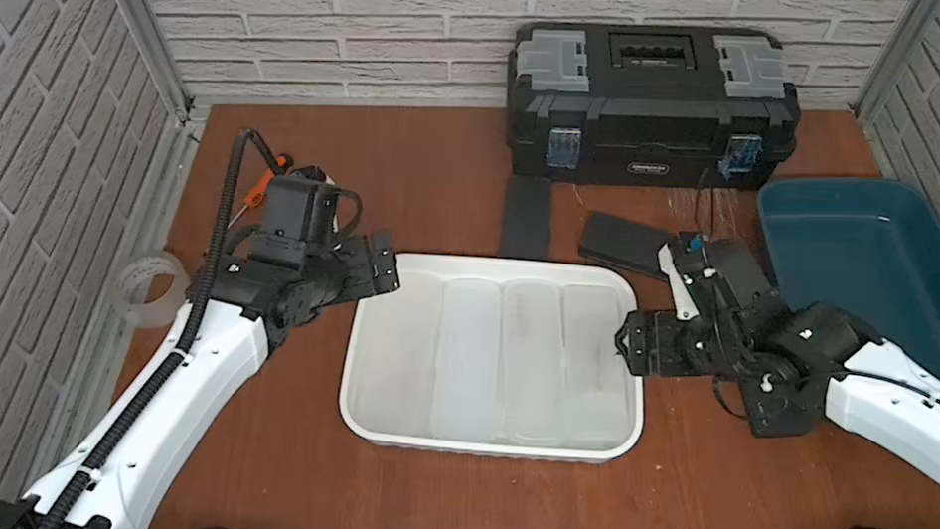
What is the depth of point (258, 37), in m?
1.173
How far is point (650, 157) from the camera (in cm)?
104.4
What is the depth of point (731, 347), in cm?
64.6
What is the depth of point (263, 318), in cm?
55.1
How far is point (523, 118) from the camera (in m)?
1.005
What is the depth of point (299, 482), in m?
0.846
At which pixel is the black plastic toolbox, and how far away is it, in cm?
(590, 102), 99.8 cm
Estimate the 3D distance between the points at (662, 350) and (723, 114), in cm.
40.2
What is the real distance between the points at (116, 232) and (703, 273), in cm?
87.9
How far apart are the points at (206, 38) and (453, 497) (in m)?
0.806
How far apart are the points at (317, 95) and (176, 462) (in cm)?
84.7
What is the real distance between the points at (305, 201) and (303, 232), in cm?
2.9
